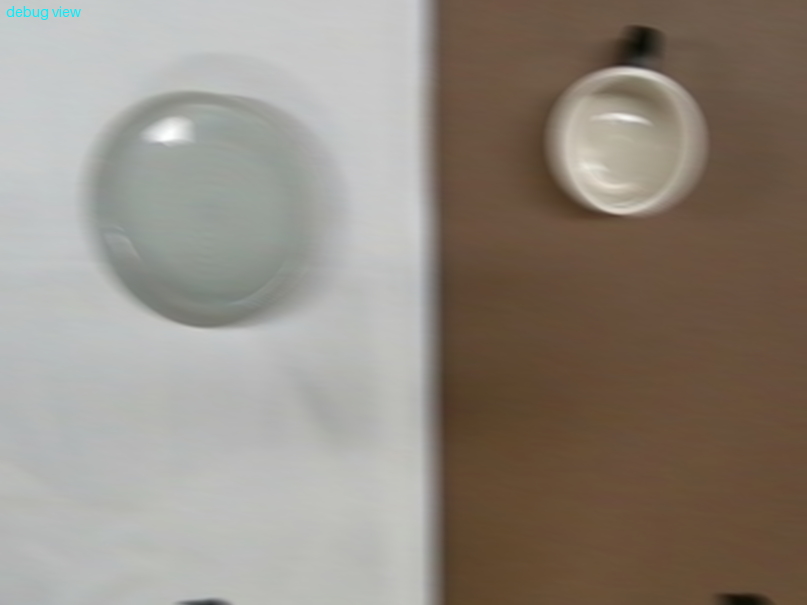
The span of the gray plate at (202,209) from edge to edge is 18.3 centimeters.
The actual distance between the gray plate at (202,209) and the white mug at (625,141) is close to 33.4 centimeters.
